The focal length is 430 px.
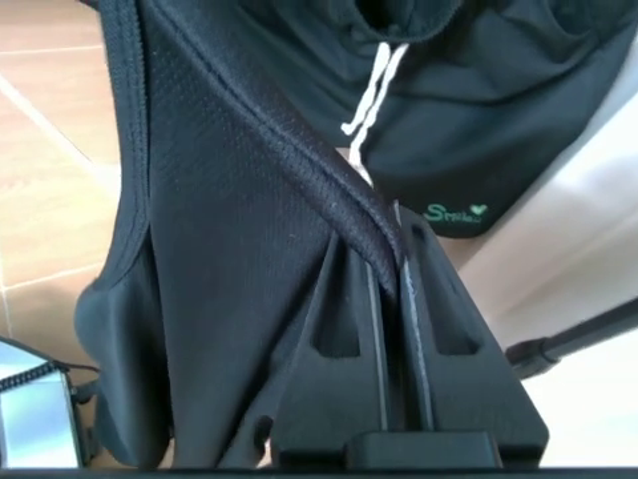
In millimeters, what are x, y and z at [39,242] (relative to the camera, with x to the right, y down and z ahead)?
(-696, 8, 1113)

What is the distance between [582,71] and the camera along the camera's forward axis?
445 millimetres

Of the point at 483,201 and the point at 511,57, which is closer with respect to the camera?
the point at 511,57

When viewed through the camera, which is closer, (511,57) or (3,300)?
(511,57)

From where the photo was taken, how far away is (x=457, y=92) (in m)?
0.53

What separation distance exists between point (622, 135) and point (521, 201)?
0.605 feet

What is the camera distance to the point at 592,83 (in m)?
0.45

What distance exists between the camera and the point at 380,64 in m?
0.51

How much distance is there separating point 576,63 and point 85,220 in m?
1.15

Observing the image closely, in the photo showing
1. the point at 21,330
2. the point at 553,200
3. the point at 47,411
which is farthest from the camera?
the point at 21,330

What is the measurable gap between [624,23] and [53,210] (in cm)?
124.7

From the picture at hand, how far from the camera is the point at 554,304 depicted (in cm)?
61.8

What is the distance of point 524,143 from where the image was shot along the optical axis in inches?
20.81

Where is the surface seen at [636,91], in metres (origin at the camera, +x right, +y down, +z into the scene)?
(0.335, -0.157, 0.426)

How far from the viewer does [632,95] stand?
43.1 centimetres

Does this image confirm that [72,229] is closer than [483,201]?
No

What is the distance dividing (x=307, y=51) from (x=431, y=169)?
0.24m

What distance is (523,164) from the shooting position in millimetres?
561

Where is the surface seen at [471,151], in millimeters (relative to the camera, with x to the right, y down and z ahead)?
(209, -122, 576)

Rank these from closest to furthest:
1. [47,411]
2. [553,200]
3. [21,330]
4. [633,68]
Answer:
1. [633,68]
2. [553,200]
3. [47,411]
4. [21,330]

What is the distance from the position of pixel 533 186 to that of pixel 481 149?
4.10 inches

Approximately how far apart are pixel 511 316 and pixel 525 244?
0.15m

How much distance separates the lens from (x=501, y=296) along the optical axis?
0.71 metres
